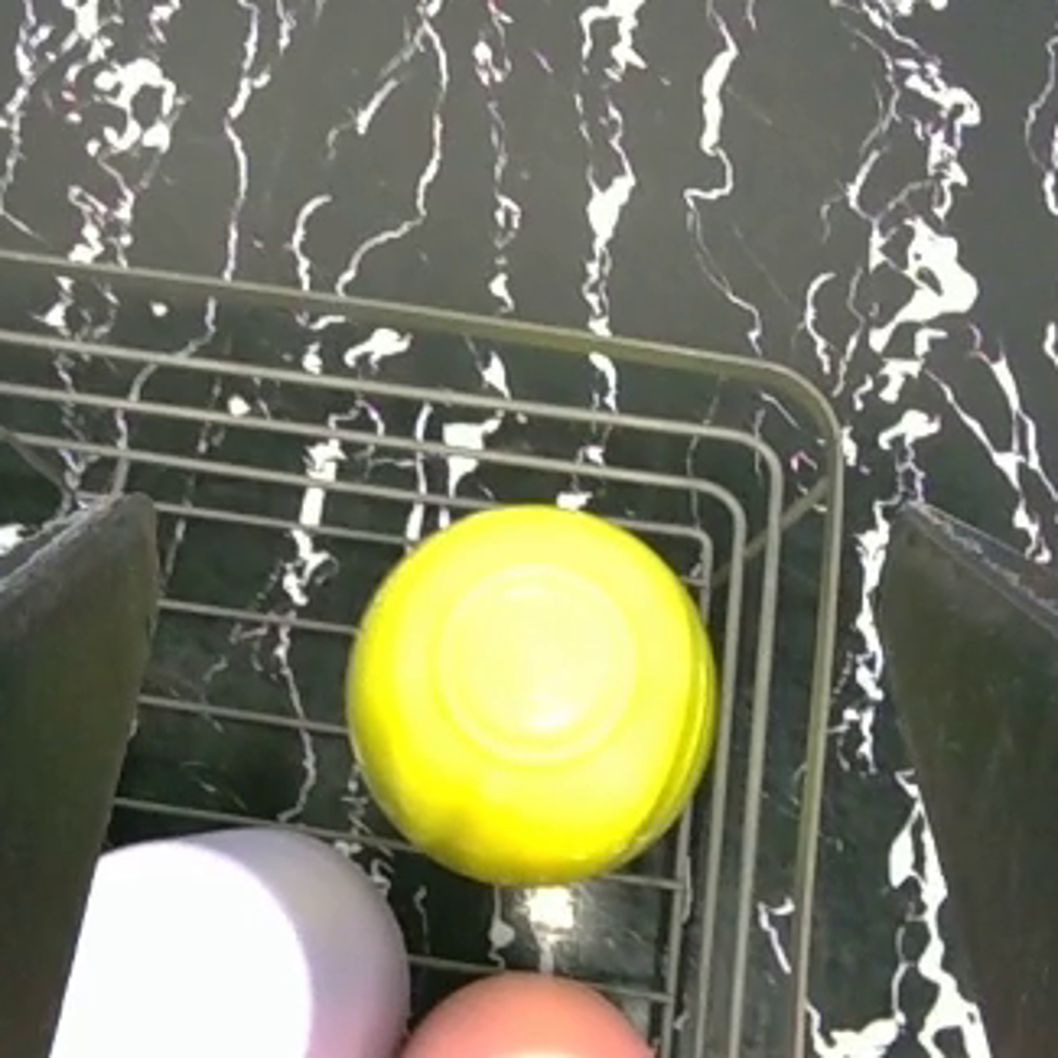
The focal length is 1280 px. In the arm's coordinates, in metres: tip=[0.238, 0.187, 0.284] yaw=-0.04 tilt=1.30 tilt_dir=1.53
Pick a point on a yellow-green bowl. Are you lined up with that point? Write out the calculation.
Yellow-green bowl: at (529, 682)
Where the gripper would land if it went straight down: (520, 761)
Gap right in the image ≈ 0.002 m
Gap up in the image ≈ 0.020 m
Image right, in the arm's axes = (cos(yaw), sin(yaw)) = (cos(-0.04), sin(-0.04)) = (0.999, -0.040)
Image up, in the arm's axes = (-sin(yaw), cos(yaw)) = (0.040, 0.999)
Move = gap right · image right + gap up · image up = 0.002 · (0.999, -0.040) + 0.020 · (0.040, 0.999) = (0.003, 0.020) m
Target = tip + move = (0.238, 0.187) + (0.003, 0.020) = (0.241, 0.207) m
Distance to move = √(0.003² + 0.020²) = 0.02022 m
Lined up (within 0.02 m)? 0.02022 ≥ 0.02, so no
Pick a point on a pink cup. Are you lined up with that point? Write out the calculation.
Pink cup: at (239, 974)
Where the gripper would land if it went straight down: (520, 761)
Gap right in the image ≈ -0.052 m
Gap up in the image ≈ -0.048 m
Image right, in the arm's axes = (cos(yaw), sin(yaw)) = (cos(-0.04), sin(-0.04)) = (0.999, -0.040)
Image up, in the arm's axes = (-sin(yaw), cos(yaw)) = (0.040, 0.999)
Move = gap right · image right + gap up · image up = -0.052 · (0.999, -0.040) + (-0.048) · (0.040, 0.999) = (-0.054, -0.046) m
Target = tip + move = (0.238, 0.187) + (-0.054, -0.046) = (0.184, 0.141) m
Distance to move = √((-0.054)² + (-0.046)²) = 0.071 m
Lined up (within 0.02 m)? 0.071 ≥ 0.02, so no
